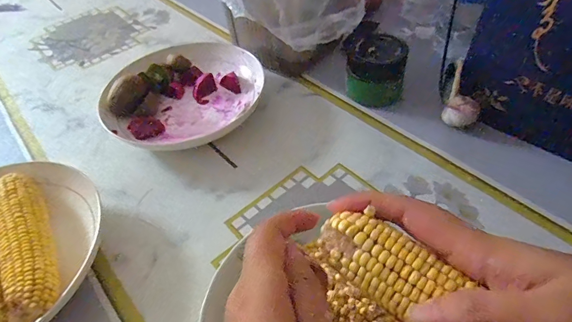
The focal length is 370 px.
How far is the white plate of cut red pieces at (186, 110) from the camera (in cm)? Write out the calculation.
Opposite edges: (98, 117), (264, 75)
Physical size: about 23.1 cm
Size in the image = sqrt((264 - 98)^2 + (117 - 75)^2) = 171 px
Depth = focal length * physical size / size in the image = 370 * 23.1 / 171 = 50.0 cm
